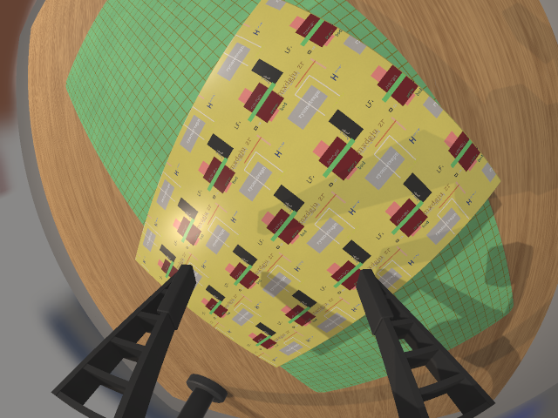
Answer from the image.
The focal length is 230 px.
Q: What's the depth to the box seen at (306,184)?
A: 12.9cm.
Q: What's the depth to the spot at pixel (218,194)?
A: 14.7cm.
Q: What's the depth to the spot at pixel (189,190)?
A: 15.2cm.
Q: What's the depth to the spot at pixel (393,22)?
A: 12.0cm.
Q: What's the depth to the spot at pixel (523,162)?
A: 11.9cm.
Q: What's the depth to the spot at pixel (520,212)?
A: 13.2cm.
